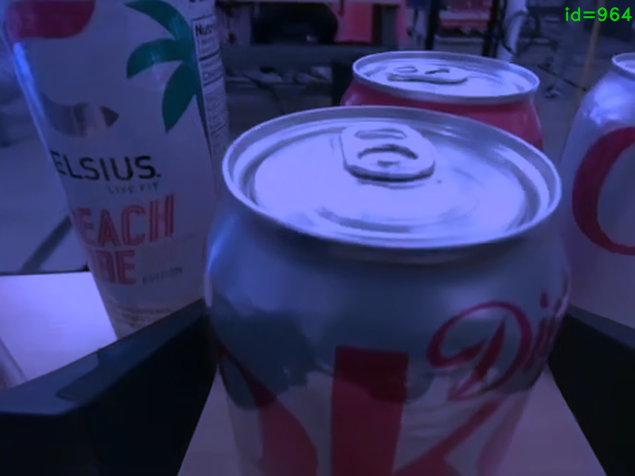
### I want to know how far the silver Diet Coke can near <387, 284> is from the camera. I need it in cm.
6 centimeters

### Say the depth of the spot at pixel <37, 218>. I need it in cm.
201 centimeters

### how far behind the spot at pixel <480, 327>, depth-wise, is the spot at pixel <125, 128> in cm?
5 centimeters

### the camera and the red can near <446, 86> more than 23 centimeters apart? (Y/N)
N

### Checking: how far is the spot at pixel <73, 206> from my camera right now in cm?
14 centimeters

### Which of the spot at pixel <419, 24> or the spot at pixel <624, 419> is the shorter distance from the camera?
the spot at pixel <624, 419>

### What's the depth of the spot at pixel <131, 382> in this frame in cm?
7 centimeters

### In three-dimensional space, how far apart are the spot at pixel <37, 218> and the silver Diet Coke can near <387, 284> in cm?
233 centimeters

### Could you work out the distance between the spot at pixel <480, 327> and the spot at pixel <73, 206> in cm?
13 centimeters

